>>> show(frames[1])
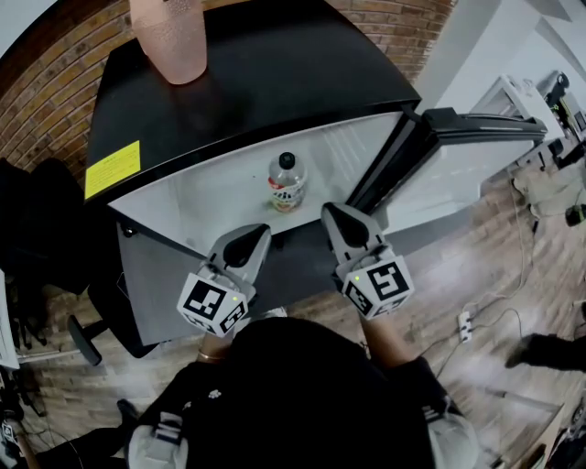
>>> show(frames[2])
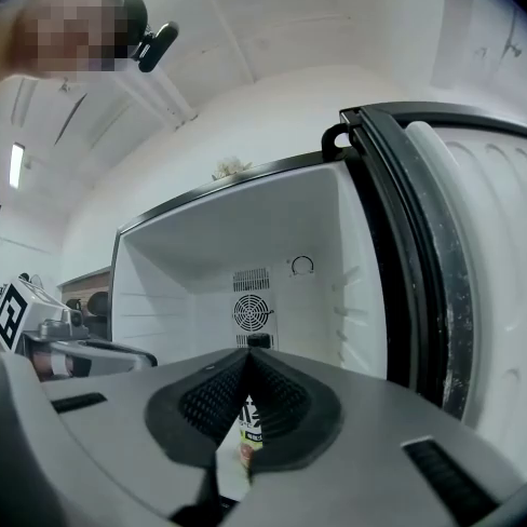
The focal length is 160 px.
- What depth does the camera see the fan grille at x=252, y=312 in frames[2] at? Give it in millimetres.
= 362
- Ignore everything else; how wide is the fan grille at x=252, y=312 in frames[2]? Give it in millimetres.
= 82
